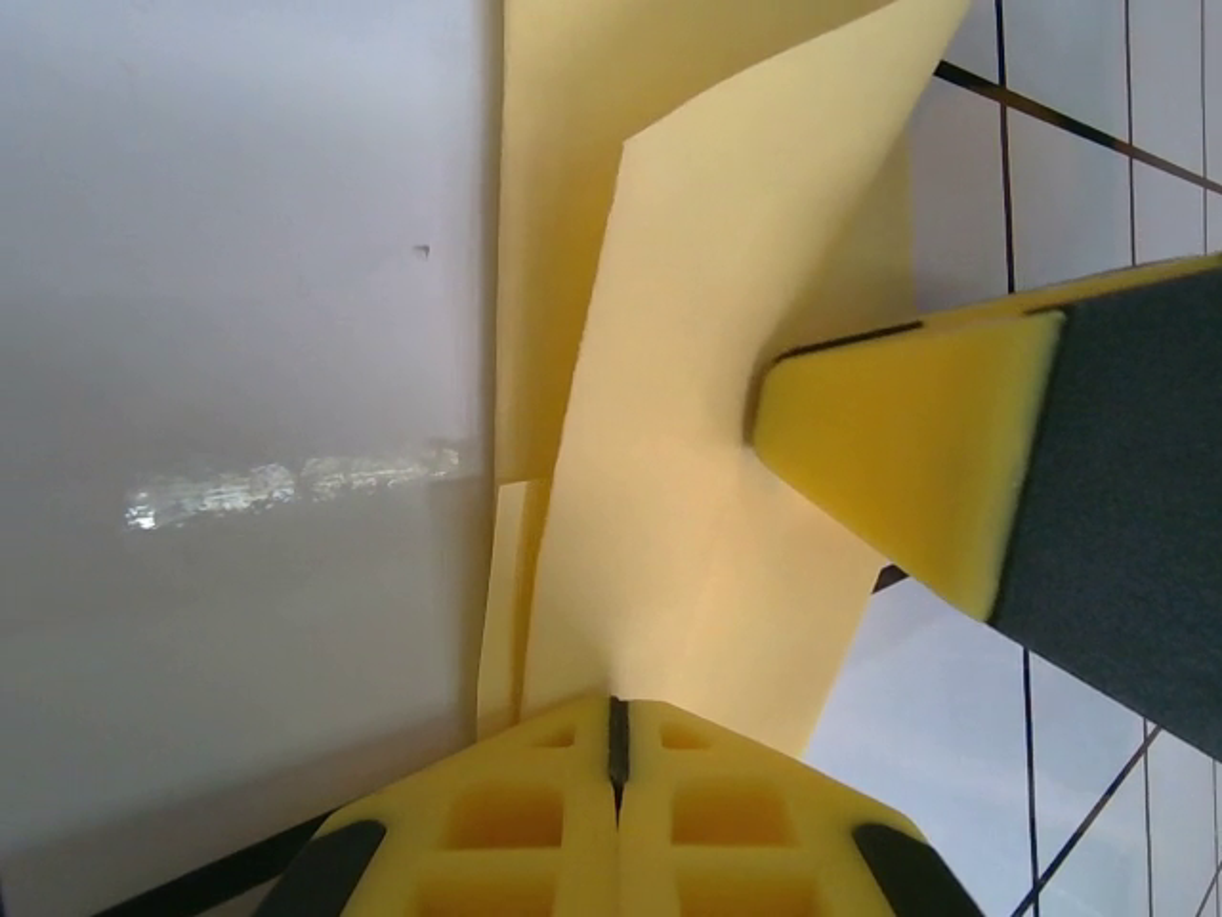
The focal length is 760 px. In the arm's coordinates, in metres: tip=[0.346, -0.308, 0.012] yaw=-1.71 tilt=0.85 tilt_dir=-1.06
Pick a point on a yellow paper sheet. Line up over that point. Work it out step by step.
Yellow paper sheet: pixel (697, 587)
Where the gripper would land: (595, 729)
Error right in the image ≈ 0.018 m
Error up in the image ≈ 0.017 m
Image right, in the arm's axes = (cos(yaw), sin(yaw)) = (cos(-1.71), sin(-1.71)) = (-0.139, -0.990)
Image up, in the arm's axes = (-sin(yaw), cos(yaw)) = (0.990, -0.139)
Move = error right · image right + error up · image up = 0.018 · (-0.139, -0.990) + 0.017 · (0.990, -0.139) = (0.014, -0.020) m
Goal = tip + move = (0.346, -0.308) + (0.014, -0.020) = (0.360, -0.328) m
Distance to move = √(0.014² + (-0.020)²) = 0.024 m
Lined up before the move (within 0.02 m)? 0.024 ≥ 0.02, so no
